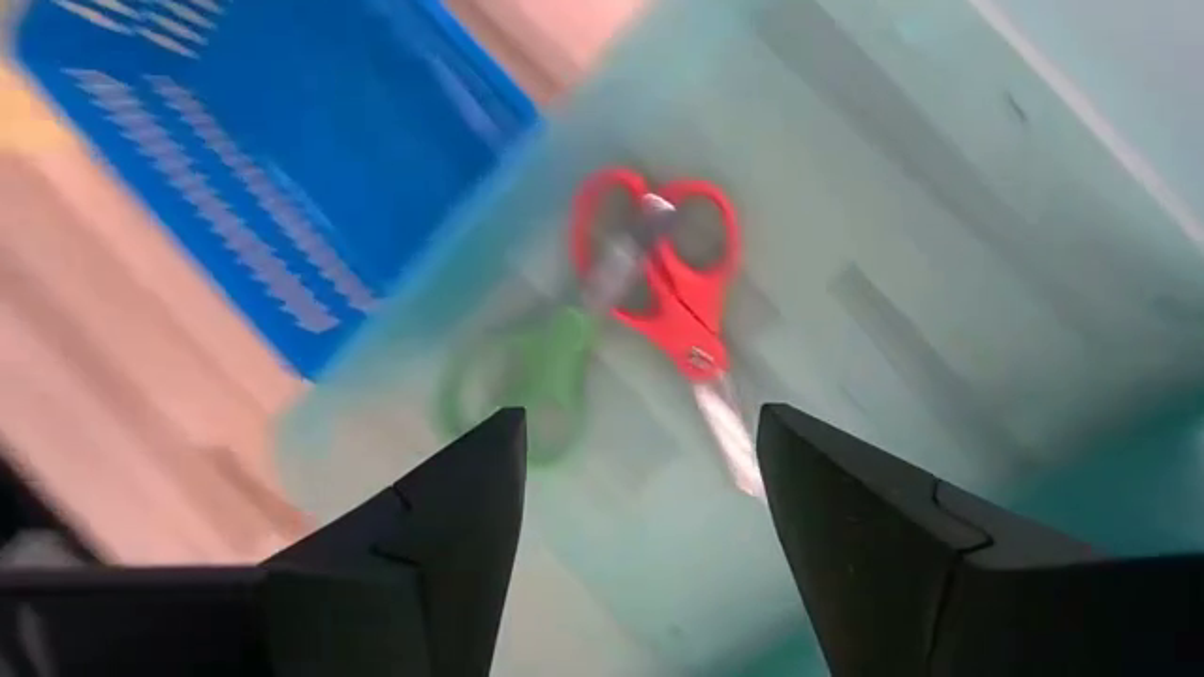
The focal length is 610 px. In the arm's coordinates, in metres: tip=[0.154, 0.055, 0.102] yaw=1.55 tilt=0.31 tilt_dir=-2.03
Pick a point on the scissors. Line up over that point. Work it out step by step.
Scissors: pixel (680, 326)
Spot straight below the gripper: (719, 316)
Error right in the image ≈ -0.013 m
Error up in the image ≈ -0.004 m
Image right, in the arm's axes = (cos(yaw), sin(yaw)) = (cos(1.55), sin(1.55)) = (0.021, 1.000)
Image up, in the arm's axes = (-sin(yaw), cos(yaw)) = (-1.000, 0.021)
Move = error right * image right + error up * image up = -0.013 * (0.021, 1.000) + (-0.004) * (-1.000, 0.021) = (0.004, -0.013) m
Target = tip + move = (0.154, 0.055) + (0.004, -0.013) = (0.158, 0.042) m
Distance to move = sqrt(0.004^2 + (-0.013)^2) = 0.014 m
Lined up already (within 0.02 m)? 0.014 < 0.02, so yes
